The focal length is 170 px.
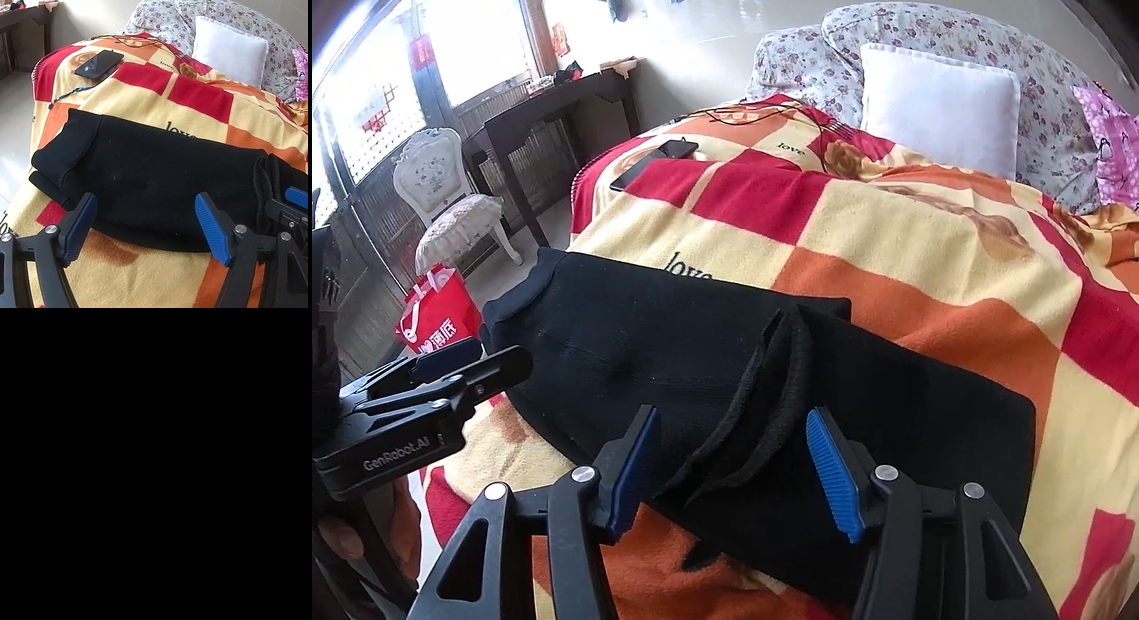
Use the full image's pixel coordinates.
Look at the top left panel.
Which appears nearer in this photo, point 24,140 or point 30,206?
point 30,206

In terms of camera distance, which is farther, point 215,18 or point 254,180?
point 215,18

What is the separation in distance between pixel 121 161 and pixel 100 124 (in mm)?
59

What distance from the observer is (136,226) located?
0.15m

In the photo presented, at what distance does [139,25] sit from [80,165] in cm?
94.6

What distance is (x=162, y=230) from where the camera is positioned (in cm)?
14.9

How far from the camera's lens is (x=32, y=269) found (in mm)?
101

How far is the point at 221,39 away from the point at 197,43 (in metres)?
0.12

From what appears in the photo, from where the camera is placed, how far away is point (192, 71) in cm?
63.0

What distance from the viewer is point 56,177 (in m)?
0.14

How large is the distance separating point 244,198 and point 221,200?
2.9cm

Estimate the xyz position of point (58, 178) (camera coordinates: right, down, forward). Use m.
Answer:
(-0.093, 0.024, 0.145)

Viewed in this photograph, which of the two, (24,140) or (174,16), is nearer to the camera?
(174,16)

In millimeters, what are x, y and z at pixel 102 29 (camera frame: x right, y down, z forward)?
(-416, -1037, 1072)

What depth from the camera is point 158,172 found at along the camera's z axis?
0.19m

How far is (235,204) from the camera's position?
6.90 inches

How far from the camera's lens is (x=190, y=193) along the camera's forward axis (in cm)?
17.9
